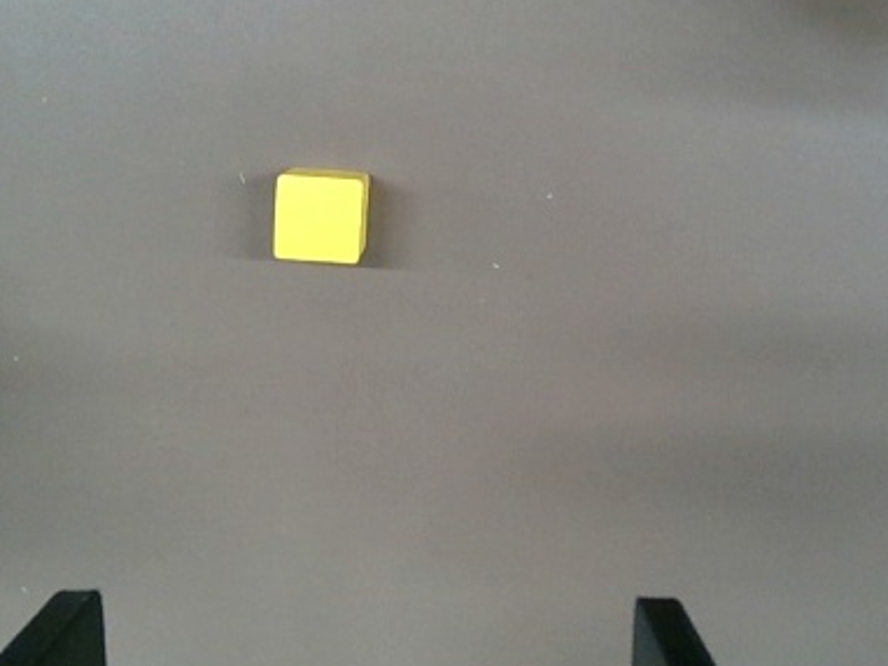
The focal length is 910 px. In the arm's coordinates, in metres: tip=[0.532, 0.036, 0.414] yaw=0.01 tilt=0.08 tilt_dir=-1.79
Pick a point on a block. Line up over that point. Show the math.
Block: at (320, 201)
Where the gripper would land: (425, 257)
Offset right in the picture ≈ -0.059 m
Offset up in the picture ≈ 0.042 m
Picture right, in the arm's axes = (cos(yaw), sin(yaw)) = (cos(0.01), sin(0.01)) = (1.000, 0.010)
Picture up, in the arm's axes = (-sin(yaw), cos(yaw)) = (-0.010, 1.000)
Move = offset right * picture right + offset up * picture up = -0.059 * (1.000, 0.010) + 0.042 * (-0.010, 1.000) = (-0.059, 0.041) m
Goal = tip + move = (0.532, 0.036) + (-0.059, 0.041) = (0.473, 0.077) m
Length of the move = sqrt((-0.059)^2 + 0.041^2) = 0.072 m
Lined up before moving (within 0.02 m)? 0.072 >= 0.02, so no
